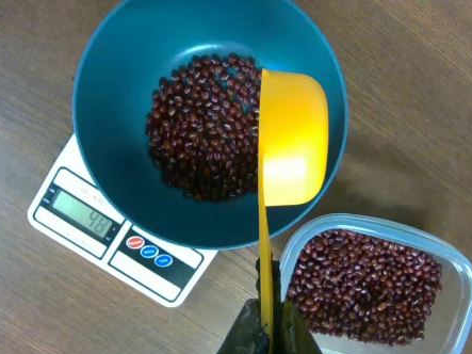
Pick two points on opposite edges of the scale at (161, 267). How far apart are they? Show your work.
Real size ≈ 15.4 cm
Opposite edges: (47, 176), (196, 282)
Apparent size = √((196 − 47)² + (282 − 176)²) = 183 px
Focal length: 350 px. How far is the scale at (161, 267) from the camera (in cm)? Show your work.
Depth = focal length × real size ÷ apparent size = 350 × 15.4 ÷ 183 = 29.5 cm
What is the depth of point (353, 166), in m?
0.328
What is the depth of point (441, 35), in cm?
32.3
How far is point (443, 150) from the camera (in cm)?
33.4
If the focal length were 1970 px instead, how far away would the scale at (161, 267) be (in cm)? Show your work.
Depth = focal length × real size ÷ apparent size = 1970 × 15.4 ÷ 183 = 165.8 cm
